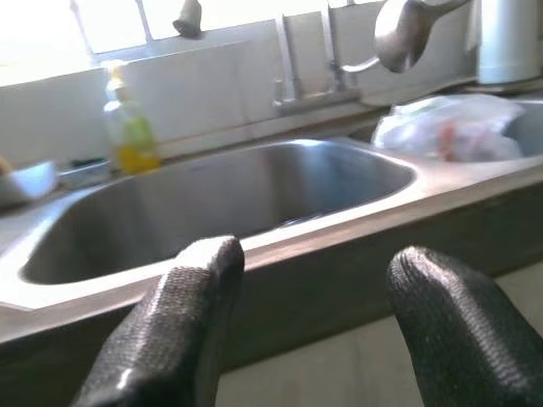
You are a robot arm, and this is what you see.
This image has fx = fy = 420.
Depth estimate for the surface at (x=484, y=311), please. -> 6.7 centimetres.
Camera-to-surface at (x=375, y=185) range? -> 59.7 centimetres.
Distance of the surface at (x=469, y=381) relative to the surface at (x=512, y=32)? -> 90.7 centimetres.
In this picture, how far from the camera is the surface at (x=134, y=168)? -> 75.9 centimetres.
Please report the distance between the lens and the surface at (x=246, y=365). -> 35.1 centimetres.
